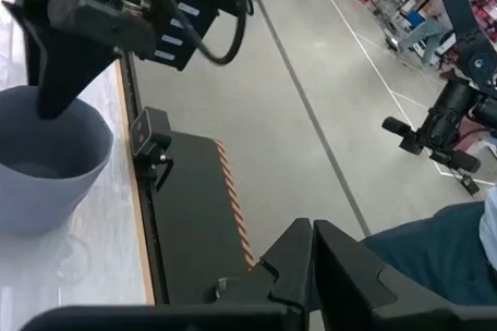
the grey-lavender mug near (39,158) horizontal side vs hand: Left.
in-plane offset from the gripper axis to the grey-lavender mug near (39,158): Left 0.231 metres; down 0.042 metres.
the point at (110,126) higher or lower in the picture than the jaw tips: Higher.
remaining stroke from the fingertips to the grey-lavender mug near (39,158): 0.207 metres.
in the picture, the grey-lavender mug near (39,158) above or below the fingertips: Above.
